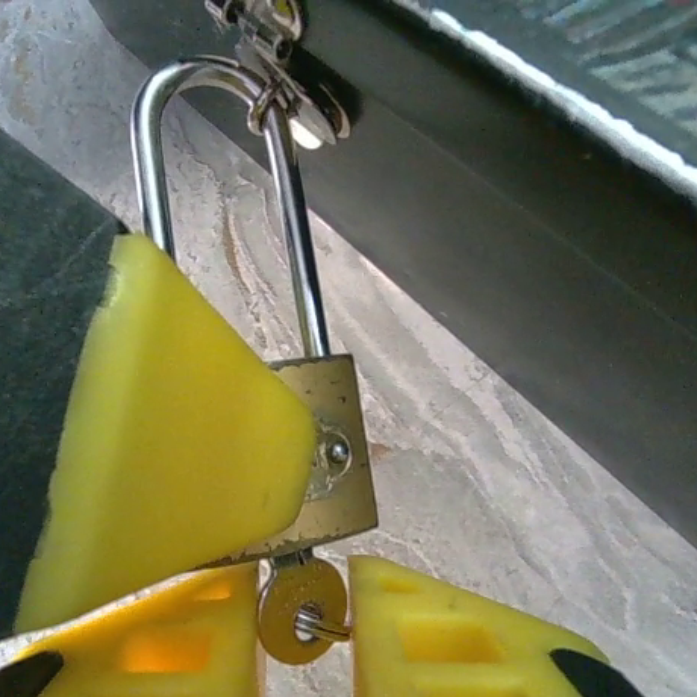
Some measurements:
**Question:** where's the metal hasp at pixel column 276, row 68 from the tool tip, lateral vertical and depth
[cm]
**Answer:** left 0.5; up 7.4; forward 3.3

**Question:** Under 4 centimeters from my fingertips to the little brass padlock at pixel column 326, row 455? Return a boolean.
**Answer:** True

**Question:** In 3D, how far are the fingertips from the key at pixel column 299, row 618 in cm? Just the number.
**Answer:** 1.1

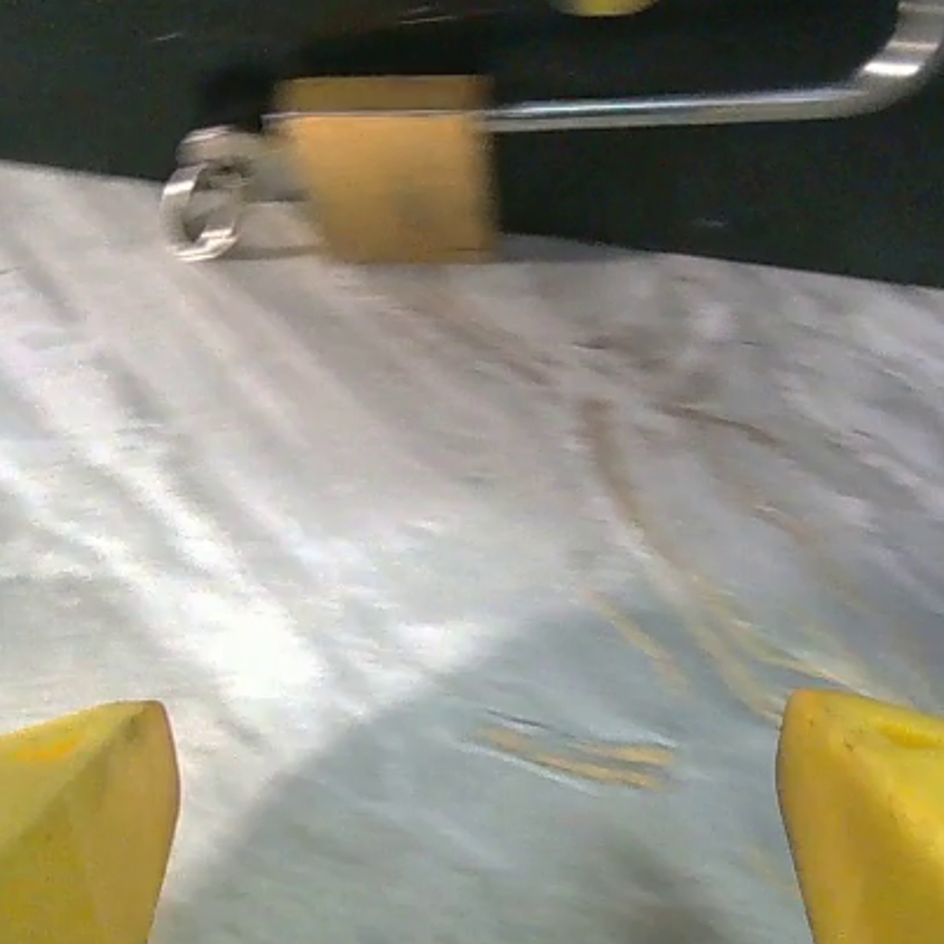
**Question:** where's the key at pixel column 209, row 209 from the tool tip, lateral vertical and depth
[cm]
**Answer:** left 4.0; up 3.9; forward 6.4

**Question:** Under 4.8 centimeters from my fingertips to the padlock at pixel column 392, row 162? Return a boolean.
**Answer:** False

